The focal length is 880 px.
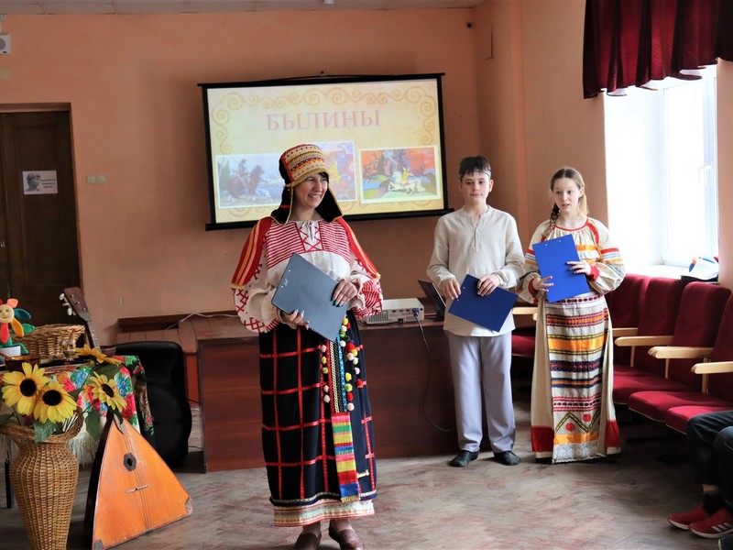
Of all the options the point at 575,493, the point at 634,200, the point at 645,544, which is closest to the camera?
the point at 645,544

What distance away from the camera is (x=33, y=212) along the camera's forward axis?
7291 mm

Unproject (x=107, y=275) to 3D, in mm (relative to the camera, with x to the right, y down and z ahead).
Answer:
(-2149, 4, 7270)

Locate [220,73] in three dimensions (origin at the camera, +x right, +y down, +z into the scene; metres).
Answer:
(-1.21, -1.67, 7.25)

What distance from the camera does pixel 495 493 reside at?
13.4 feet

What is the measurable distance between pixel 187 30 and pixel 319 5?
43.5 inches

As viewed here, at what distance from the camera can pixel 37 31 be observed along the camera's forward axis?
6990 mm

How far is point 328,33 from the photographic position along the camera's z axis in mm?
7407

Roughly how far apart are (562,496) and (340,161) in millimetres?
3979

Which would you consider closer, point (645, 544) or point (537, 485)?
point (645, 544)

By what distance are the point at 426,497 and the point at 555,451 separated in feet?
2.54

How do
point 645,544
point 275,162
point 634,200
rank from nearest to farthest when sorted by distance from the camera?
point 645,544
point 634,200
point 275,162

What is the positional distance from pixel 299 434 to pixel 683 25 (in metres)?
2.95

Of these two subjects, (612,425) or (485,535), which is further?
(612,425)

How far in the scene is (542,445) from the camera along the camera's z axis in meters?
4.50

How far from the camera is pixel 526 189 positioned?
6958 mm

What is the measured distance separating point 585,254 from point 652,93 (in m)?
1.93

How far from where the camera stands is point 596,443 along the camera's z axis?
176 inches

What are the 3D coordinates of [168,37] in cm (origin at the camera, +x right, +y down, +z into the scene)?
(-163, -195, 718)

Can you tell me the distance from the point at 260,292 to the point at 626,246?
129 inches

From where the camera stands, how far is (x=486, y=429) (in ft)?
15.6

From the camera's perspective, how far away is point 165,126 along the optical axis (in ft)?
23.8

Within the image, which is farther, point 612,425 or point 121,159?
point 121,159
